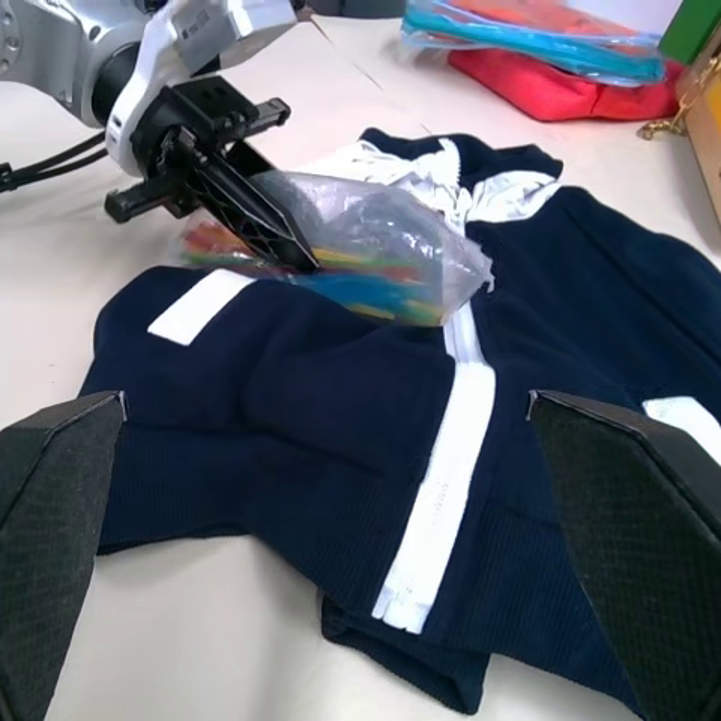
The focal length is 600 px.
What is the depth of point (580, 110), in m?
0.533
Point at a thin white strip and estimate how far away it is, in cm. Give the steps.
Position in the image: (193, 311)
Opposite edges: (165, 338), (233, 272)
Span in pixels = sqrt((233 - 165)^2 + (338 - 272)^2) = 95 px
Physical span: about 4.2 cm
Depth = focal length * physical span / span in pixels = 600 * 4.2 / 95 = 26.5 cm
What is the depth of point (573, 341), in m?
0.303
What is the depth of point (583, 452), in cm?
8.5
